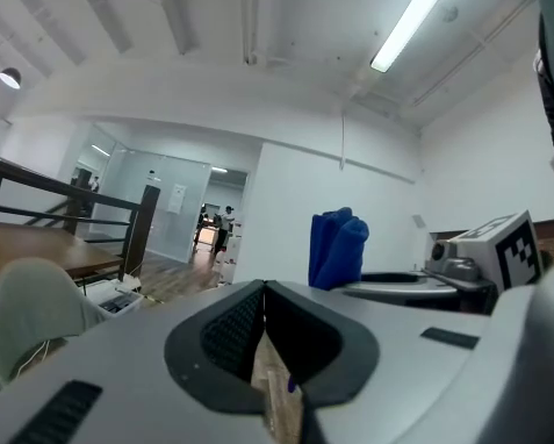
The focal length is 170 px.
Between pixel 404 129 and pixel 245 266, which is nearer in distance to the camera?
pixel 245 266

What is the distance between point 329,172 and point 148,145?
13.971 feet

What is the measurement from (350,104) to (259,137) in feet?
4.878

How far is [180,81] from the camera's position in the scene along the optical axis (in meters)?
1.816

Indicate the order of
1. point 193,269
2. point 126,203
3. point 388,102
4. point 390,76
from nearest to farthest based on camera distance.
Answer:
point 126,203 → point 390,76 → point 388,102 → point 193,269

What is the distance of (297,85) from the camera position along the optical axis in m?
2.048

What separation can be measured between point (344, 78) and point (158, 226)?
4551mm

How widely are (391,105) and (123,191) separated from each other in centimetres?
580.4

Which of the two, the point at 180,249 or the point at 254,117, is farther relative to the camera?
the point at 180,249

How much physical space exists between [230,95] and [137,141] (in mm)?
3262

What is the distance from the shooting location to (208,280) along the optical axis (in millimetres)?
2898

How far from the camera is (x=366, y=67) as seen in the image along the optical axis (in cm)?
162.2

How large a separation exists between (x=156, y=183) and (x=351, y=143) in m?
4.100

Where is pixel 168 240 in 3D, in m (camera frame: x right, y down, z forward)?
(-2.397, 0.460, 3.528)

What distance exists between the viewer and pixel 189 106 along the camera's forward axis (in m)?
1.818

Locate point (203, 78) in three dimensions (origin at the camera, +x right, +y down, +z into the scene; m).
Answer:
(-1.016, -2.034, 1.869)

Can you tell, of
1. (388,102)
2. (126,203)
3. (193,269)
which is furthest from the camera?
(193,269)

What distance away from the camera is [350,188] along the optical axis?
6.830 feet

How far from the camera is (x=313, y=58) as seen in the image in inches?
69.79

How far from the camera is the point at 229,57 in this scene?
193.2 cm

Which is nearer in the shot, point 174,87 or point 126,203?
point 126,203

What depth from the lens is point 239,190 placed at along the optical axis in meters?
5.947

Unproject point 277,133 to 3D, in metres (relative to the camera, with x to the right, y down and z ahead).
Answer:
(0.015, -1.065, 1.943)
